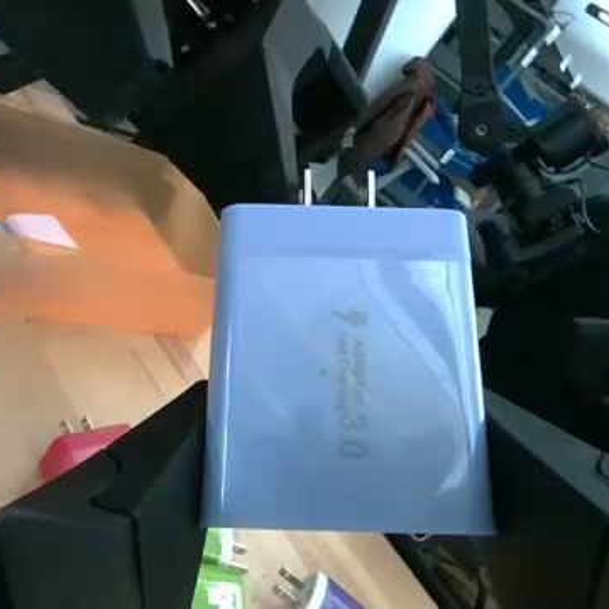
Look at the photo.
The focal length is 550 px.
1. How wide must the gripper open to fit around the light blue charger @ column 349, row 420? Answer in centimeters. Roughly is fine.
4
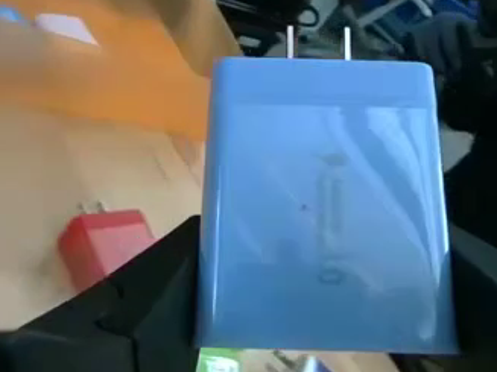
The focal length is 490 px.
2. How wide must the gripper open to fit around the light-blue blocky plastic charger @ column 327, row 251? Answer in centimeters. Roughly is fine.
4
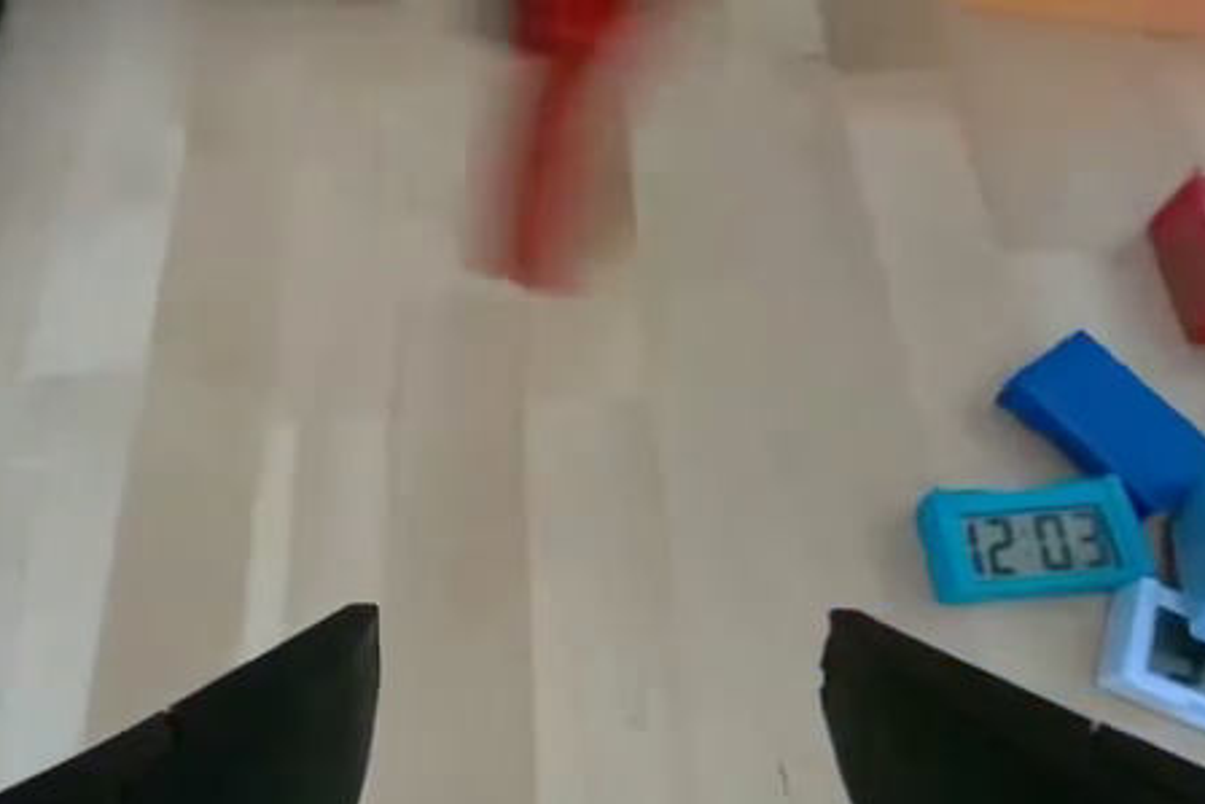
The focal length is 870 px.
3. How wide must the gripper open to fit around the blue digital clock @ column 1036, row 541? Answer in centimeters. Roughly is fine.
3
